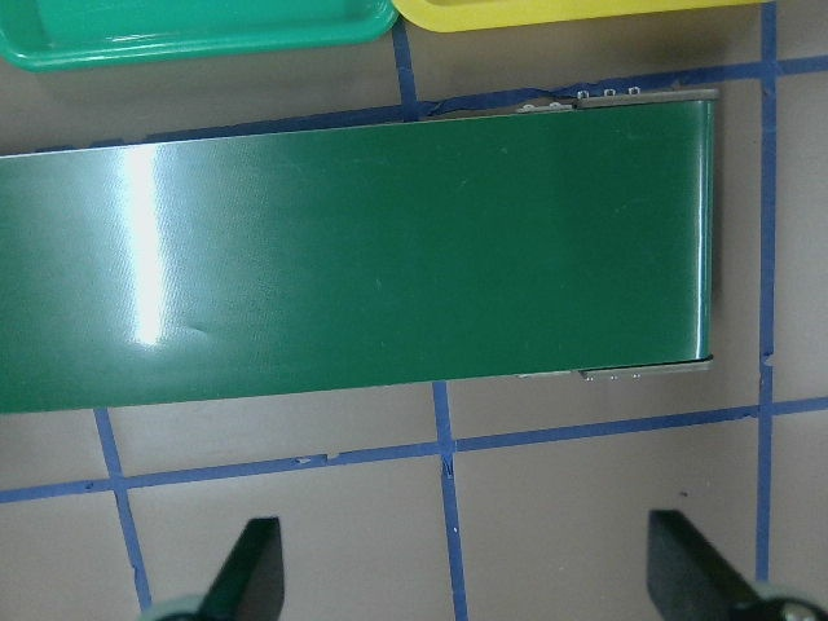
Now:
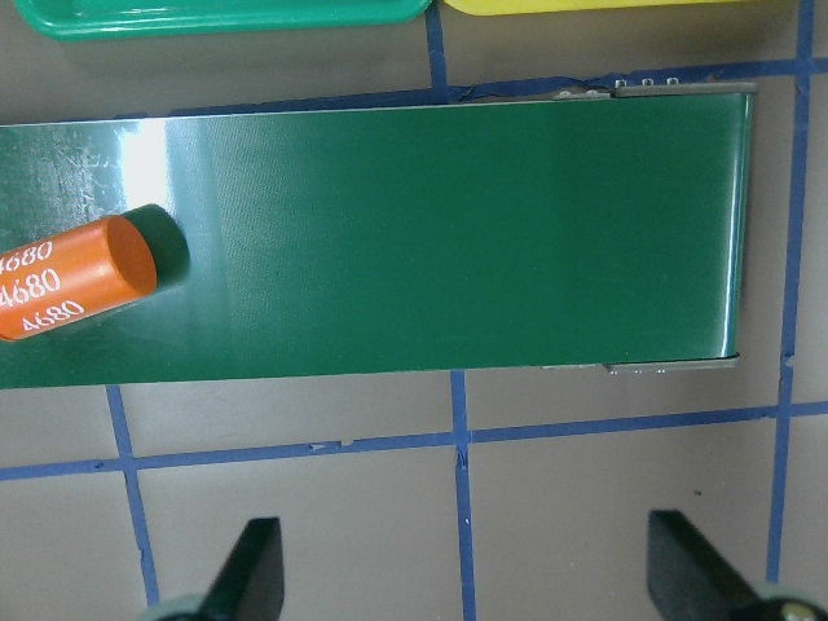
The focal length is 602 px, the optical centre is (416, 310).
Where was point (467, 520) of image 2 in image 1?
[455, 528]
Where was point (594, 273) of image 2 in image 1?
[565, 282]
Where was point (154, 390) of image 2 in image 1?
[141, 410]
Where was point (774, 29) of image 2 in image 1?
[737, 33]
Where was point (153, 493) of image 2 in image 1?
[143, 511]
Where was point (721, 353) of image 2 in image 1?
[695, 356]
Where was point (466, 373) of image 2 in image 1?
[448, 384]
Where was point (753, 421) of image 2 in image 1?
[735, 421]
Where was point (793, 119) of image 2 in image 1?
[761, 122]
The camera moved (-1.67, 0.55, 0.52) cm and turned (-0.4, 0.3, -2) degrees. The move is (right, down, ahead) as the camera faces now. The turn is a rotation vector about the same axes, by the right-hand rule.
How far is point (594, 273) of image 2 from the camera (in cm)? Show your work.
Match in image 1: (565, 282)
Lens distortion: small
Corrected for the turn = (565, 282) rotated by (0.4, -0.3, 2) degrees = (563, 283)
Parallax in x = 563 - 594 = -31 px
Pixels from centre = 563 - 416 = 147 px
Depth = (focal length × move right - pixels from centre × move ahead) / parallax = (602 × (-1.67) - 147 × 0.52) / (-31) = (-1005.34 - 76.44) / (-31) = -1081.78 / (-31) = 34.9 cm
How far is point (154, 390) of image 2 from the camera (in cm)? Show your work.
Match in image 1: (141, 410)
Lens distortion: small
Corrected for the turn = (141, 410) rotated by (0.4, -0.3, 2) degrees = (134, 396)
Parallax in x = 134 - 154 = -20 px
Pixels from centre = 134 - 416 = -282 px
Depth = (focal length × move right - pixels from centre × move ahead) / parallax = (602 × (-1.67) - (-282) × 0.52) / (-20) = (-1005.34 - (-146.64)) / (-20) = -858.7 / (-20) = 42.9 cm
